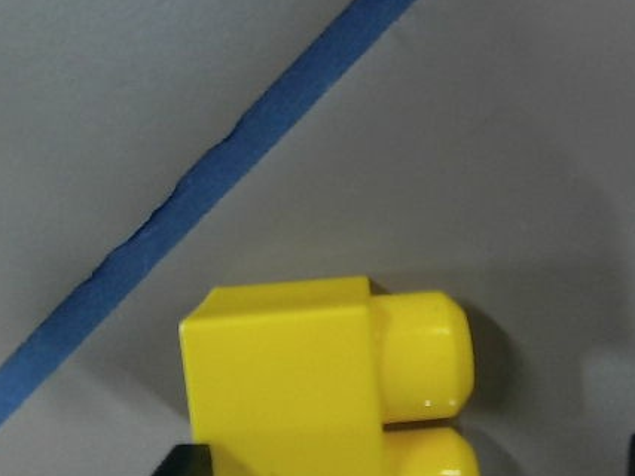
what's the in-plane offset to the yellow block located at 323,414 from the tool tip's line
Give it in cm. Just the number. Use signs: + is right and up. -> [-2.1, 1.8]
